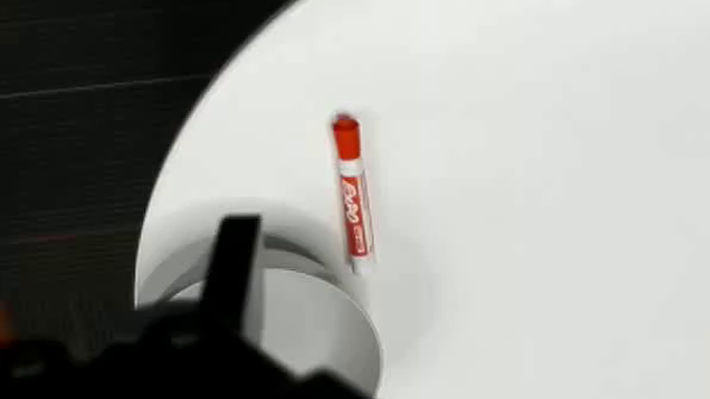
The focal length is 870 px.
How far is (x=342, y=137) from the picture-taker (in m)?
0.576

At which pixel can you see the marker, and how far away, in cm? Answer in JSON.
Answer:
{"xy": [354, 197], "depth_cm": 60.5}

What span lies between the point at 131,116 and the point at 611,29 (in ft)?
2.913

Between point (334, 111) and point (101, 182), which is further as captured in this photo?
point (101, 182)

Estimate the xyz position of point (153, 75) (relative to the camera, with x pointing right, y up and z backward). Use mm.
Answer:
(-299, 184, -1276)

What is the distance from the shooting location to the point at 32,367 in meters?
0.106

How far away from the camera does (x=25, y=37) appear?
4.038 feet

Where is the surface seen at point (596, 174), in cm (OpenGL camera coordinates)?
(17.4, 1.9, -63.6)

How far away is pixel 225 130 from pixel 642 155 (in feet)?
0.979

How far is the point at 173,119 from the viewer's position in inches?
51.75

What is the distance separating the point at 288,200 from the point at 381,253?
0.279ft

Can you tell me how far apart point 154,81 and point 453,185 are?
772 millimetres

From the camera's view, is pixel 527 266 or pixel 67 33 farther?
pixel 67 33

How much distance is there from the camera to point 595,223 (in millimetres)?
657

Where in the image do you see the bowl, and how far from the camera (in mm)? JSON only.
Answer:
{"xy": [318, 328], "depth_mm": 638}

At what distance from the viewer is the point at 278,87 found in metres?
0.555

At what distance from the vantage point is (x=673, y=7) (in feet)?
1.874

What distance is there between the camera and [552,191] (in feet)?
2.094

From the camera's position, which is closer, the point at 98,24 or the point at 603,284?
the point at 603,284
